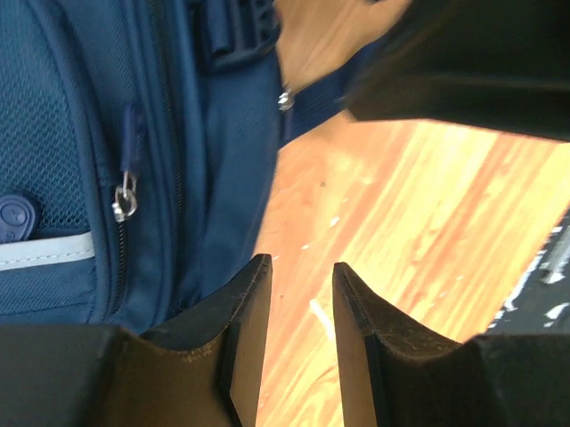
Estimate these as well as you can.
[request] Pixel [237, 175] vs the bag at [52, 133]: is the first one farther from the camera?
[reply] yes
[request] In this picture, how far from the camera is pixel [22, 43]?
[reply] 12.6 cm
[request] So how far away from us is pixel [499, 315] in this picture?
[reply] 26.7 cm
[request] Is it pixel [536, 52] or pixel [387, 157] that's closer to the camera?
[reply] pixel [536, 52]
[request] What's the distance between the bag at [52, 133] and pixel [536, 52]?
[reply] 14.7 cm
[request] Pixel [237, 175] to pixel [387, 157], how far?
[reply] 11.1 cm
